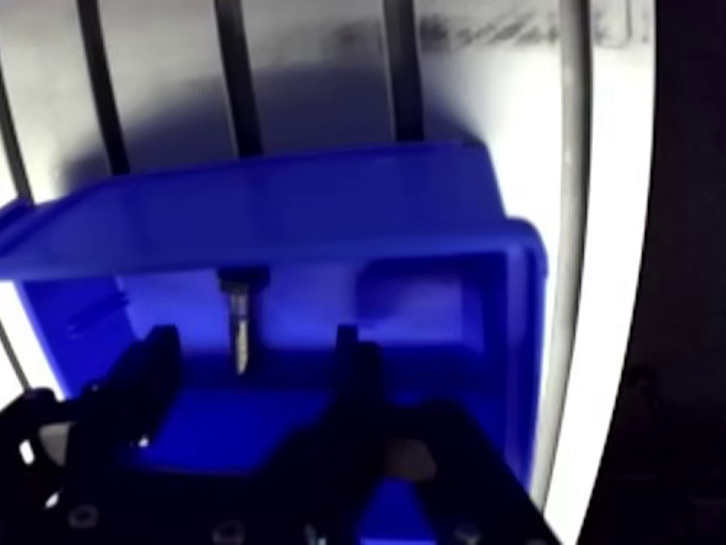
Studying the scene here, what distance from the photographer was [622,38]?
136 mm

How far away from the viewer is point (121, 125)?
0.18 m

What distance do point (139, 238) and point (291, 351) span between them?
9.7 cm

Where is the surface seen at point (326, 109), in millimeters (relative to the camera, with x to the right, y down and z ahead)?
(-11, -48, 160)

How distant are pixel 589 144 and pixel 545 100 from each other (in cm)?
1.9

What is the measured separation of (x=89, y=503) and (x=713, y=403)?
1.58m

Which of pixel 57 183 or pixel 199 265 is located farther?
pixel 57 183

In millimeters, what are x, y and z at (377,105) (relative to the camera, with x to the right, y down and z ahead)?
(4, -49, 158)

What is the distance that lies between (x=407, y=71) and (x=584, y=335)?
0.350 ft

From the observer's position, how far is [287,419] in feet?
0.64

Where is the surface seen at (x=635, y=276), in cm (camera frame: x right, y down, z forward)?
(9.1, 0.1, 17.0)

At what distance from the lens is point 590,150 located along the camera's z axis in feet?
0.51

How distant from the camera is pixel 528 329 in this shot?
3.94 inches

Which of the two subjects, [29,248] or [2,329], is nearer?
[29,248]

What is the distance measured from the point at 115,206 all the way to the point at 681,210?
1.18m

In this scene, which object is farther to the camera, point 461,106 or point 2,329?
point 2,329

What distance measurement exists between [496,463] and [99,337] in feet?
0.51

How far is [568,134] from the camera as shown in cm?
15.9

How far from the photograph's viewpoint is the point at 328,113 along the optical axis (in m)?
0.16

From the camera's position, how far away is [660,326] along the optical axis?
1.18 meters

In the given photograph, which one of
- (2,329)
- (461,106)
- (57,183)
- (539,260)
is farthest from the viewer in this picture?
(2,329)

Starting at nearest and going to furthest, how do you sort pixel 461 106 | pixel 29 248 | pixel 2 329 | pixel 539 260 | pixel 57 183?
pixel 539 260
pixel 29 248
pixel 461 106
pixel 57 183
pixel 2 329

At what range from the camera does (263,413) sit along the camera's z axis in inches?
7.83
